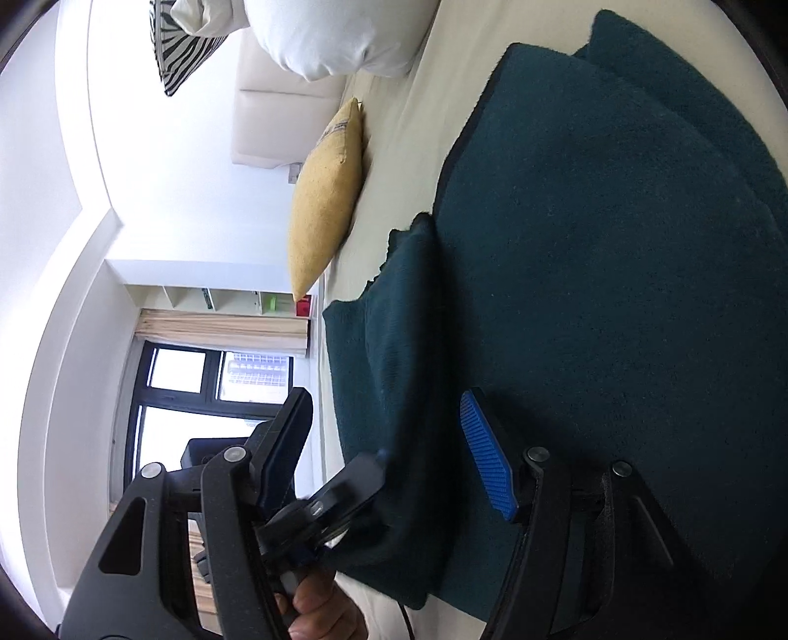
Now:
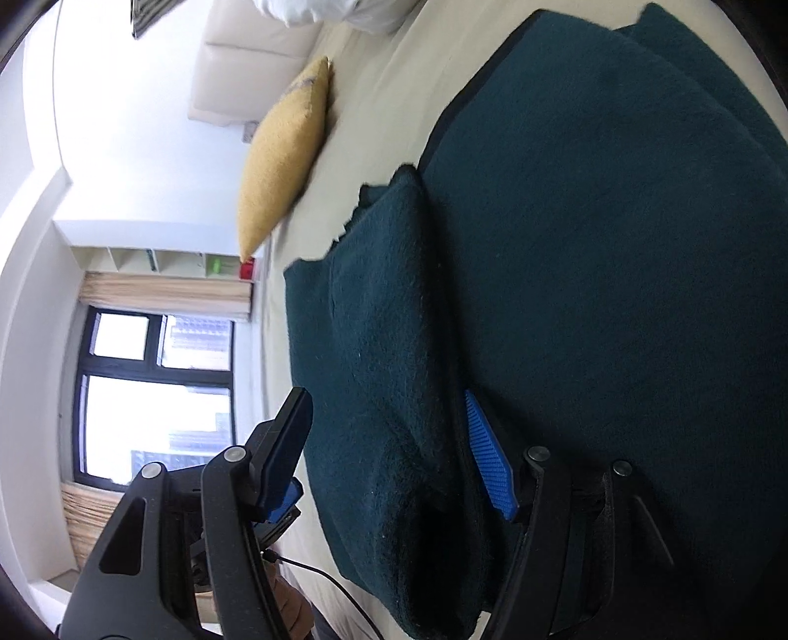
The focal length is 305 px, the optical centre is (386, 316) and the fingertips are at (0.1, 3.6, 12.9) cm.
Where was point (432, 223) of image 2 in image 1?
[439, 267]
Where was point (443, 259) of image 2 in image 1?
[449, 301]
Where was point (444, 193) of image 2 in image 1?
[452, 237]
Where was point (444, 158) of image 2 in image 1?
[450, 203]
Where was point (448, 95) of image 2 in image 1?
[449, 141]
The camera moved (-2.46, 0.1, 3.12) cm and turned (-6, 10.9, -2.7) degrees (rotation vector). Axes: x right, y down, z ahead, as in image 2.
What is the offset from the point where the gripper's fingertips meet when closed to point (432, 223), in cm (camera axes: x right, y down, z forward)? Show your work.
Same point in image 1: (439, 267)
Lens distortion: small
Without the rotation = (439, 267) rotated by (6, -10.9, 2.7) degrees = (384, 236)
Parallax in x = 384 − 432 = -48 px
Pixels from centre = 384 − 386 = -2 px
Depth = (focal length × move right − pixels from centre × move ahead) / parallax = (305 × (-2.46) − (-2) × 3.12) / (-48) = (-750.3 − (-6.24)) / (-48) = -744.06 / (-48) = 15.5 cm
Right of the camera ≈ 2.5 cm
Down from the camera ≈ -4.9 cm
Offset = (right, down, depth) − fingertips = (2.5, -4.9, 15.5) − (0.1, 3.6, 12.9) = (2.4, -8.5, 2.6) cm
Between the fingers? no
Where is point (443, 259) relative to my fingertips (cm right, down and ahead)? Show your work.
Same point in image 1: (449, 301)
Lens distortion: small
Without the rotation = (449, 301) rotated by (6, -10.9, 2.7) degrees = (392, 271)
Parallax in x = 392 − 443 = -51 px
Pixels from centre = 392 − 386 = 6 px
Depth = (focal length × move right − pixels from centre × move ahead) / parallax = (305 × (-2.46) − 6 × 3.12) / (-51) = (-750.3 − 18.72) / (-51) = -769.02 / (-51) = 15.1 cm
Right of the camera = (x − centre x) × depth / focal length = (443 − 386) × 15.1 / 305 = 2.8 cm
Down from the camera = (y − centre y) × depth / focal length = (259 − 316) × 15.1 / 305 = -2.8 cm
Offset = (right, down, depth) − fingertips = (2.8, -2.8, 15.1) − (0.1, 3.6, 12.9) = (2.7, -6.4, 2.2) cm
Between the fingers? no
